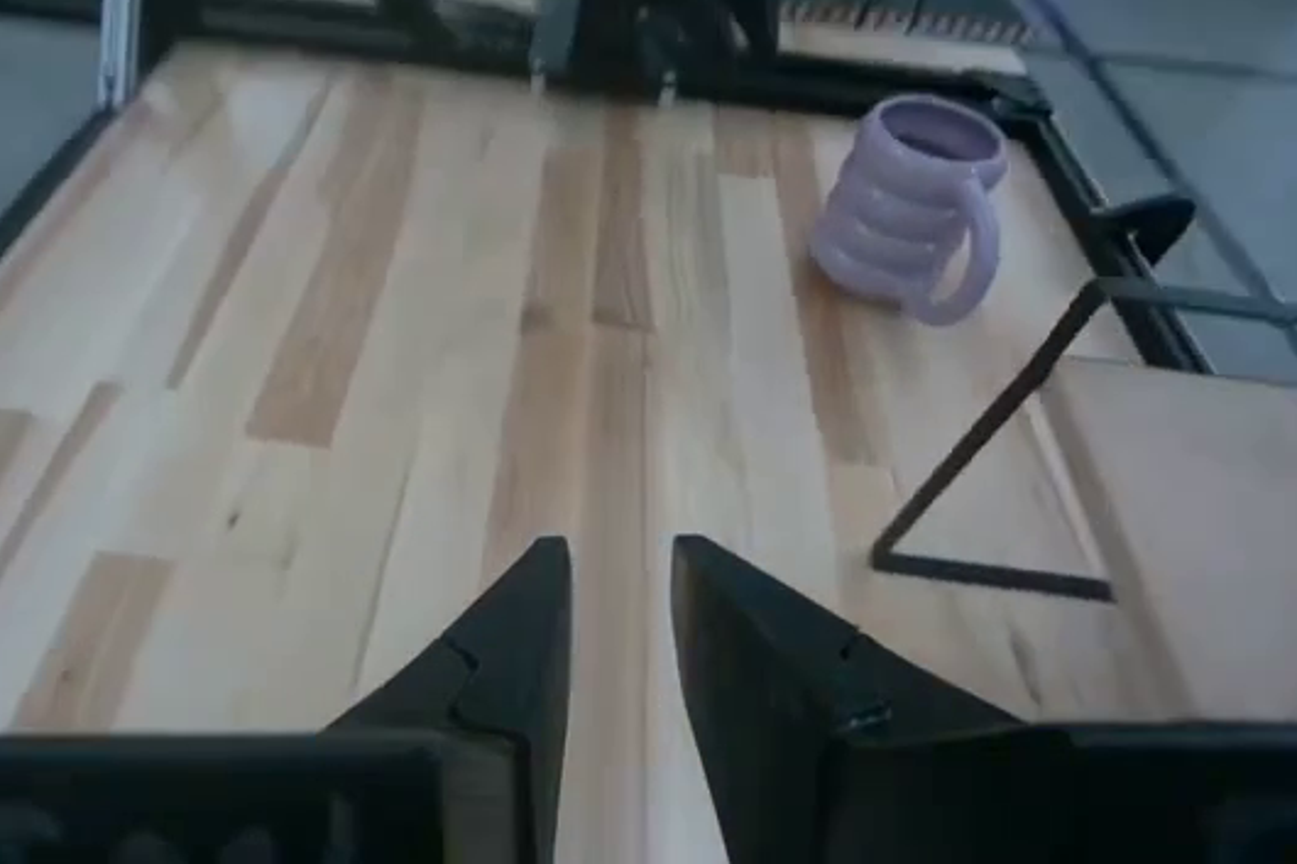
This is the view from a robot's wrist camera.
The real width of the mug near 923,167 is roughly ten centimetres.
The handle near 945,312 is at a depth of forty-six centimetres.
